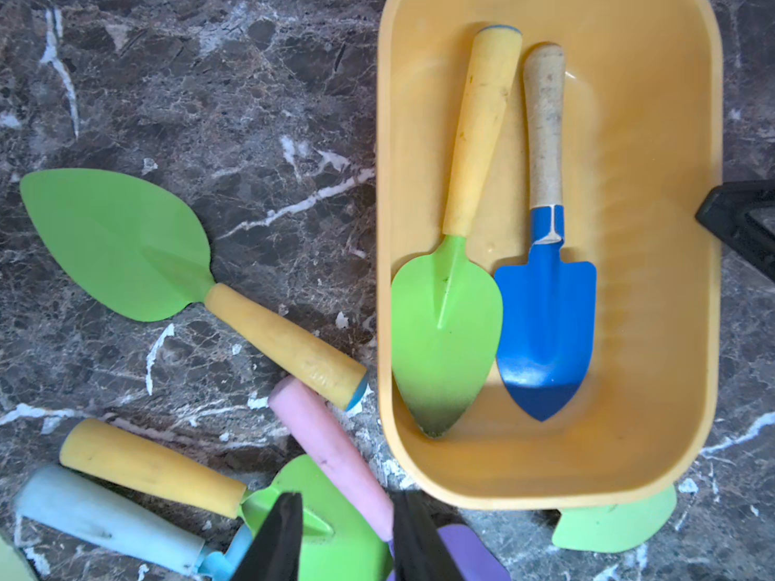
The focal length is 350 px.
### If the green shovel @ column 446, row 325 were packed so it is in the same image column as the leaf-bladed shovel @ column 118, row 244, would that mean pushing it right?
no

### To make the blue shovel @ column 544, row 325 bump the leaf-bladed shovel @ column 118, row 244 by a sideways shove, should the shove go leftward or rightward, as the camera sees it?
leftward

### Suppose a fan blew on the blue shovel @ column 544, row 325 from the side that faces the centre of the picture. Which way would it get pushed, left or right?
right

